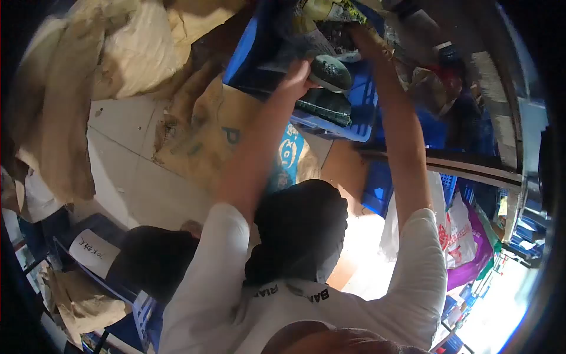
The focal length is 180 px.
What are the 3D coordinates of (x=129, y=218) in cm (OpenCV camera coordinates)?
(-66.1, 20.3, 59.7)

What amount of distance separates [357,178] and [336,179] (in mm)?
96

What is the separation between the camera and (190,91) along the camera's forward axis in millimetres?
490

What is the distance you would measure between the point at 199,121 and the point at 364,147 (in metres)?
0.63

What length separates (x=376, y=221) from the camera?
1.11m

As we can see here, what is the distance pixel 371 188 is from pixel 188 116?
77.3cm

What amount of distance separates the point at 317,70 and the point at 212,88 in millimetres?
286

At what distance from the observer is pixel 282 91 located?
1.186ft

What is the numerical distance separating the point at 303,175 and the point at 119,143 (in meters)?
0.81

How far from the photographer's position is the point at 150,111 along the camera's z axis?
1.842 feet

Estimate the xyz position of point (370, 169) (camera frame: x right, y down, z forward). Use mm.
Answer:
(410, -16, 718)

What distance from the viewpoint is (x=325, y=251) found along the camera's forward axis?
1.035 ft

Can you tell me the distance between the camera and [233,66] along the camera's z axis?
1.258ft

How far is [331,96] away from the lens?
0.45m

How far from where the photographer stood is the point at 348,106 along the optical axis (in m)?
0.45

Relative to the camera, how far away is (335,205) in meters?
0.33

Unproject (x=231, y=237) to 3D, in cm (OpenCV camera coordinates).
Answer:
(-6.6, 9.3, 24.9)
